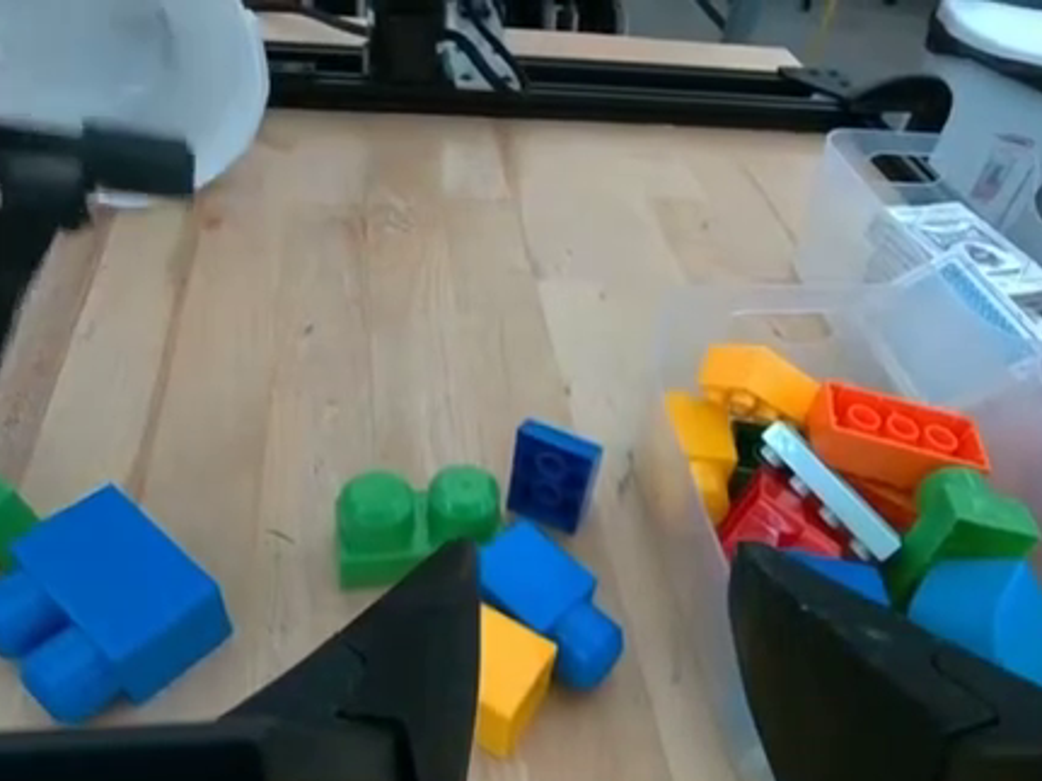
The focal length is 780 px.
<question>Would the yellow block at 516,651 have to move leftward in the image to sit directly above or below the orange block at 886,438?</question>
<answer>No.</answer>
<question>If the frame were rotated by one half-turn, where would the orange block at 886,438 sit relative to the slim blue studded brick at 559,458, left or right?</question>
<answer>Left.</answer>
